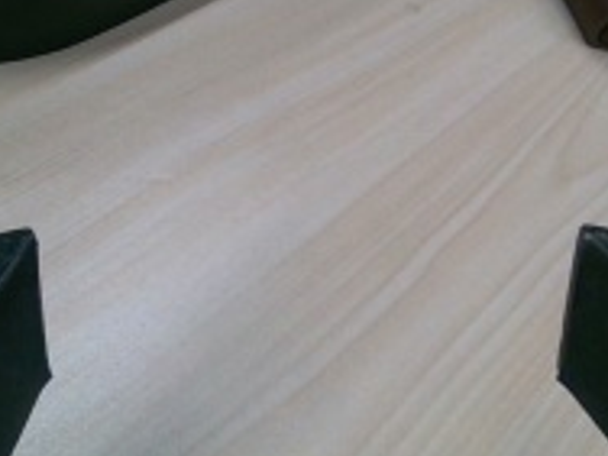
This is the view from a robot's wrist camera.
The camera is separated from the spot at <108, 66> by 0.202 m.
The vector from the spot at <367, 451> to the spot at <431, 189> has a length of 0.083 m.
The spot at <499, 376> is at a depth of 0.182 m.
The depth at the spot at <431, 189> is 0.212 m.
The distance between the lens and the spot at <315, 114> is 0.215 m.
The range from the camera to the spot at <367, 451> is 0.161 m.
The distance from the camera to the spot at <121, 53> comes out to 0.206 m.
